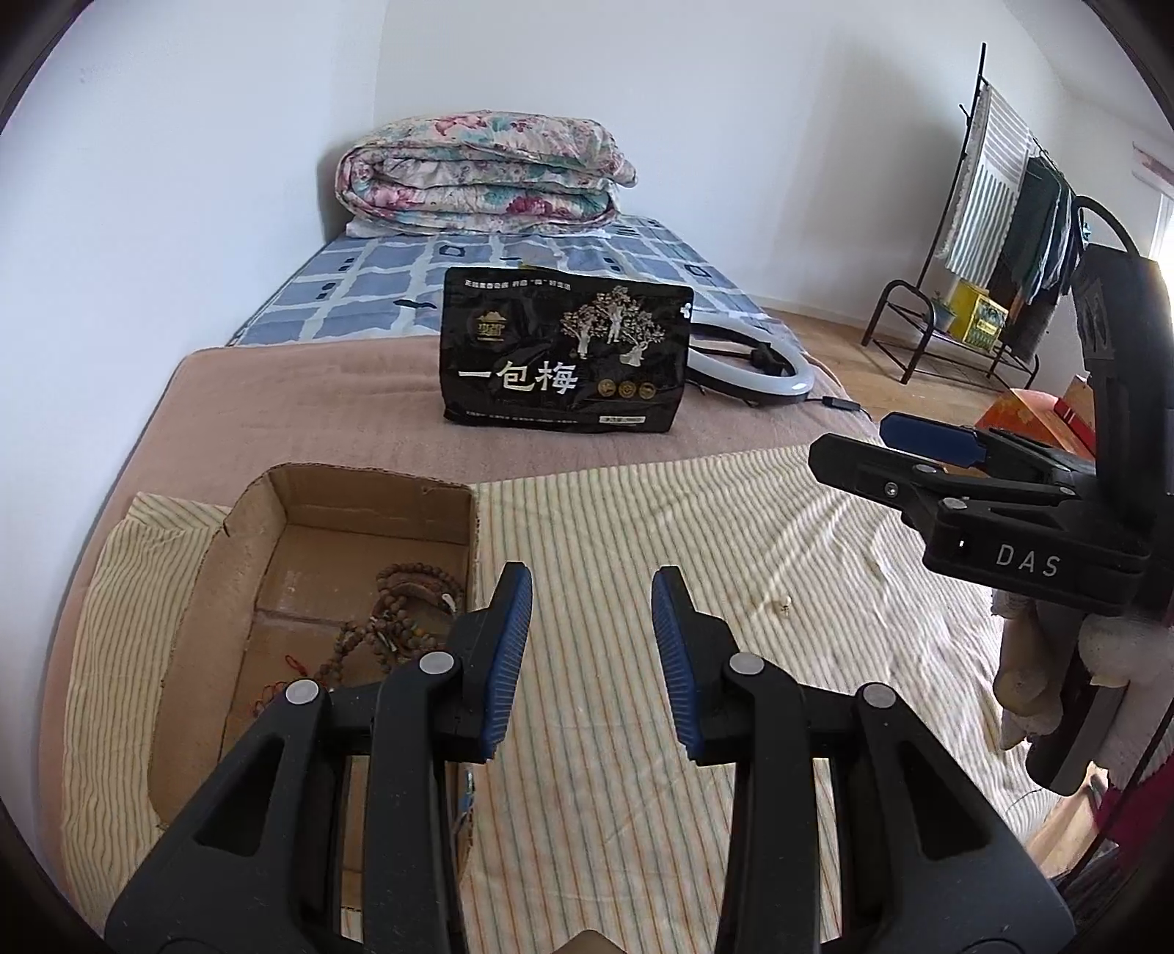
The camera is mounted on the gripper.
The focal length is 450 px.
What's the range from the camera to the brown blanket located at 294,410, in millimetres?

408

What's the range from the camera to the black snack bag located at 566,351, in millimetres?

416

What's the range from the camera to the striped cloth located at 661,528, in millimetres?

367

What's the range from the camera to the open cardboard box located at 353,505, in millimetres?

294

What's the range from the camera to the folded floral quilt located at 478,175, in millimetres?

905

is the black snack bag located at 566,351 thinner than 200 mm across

yep

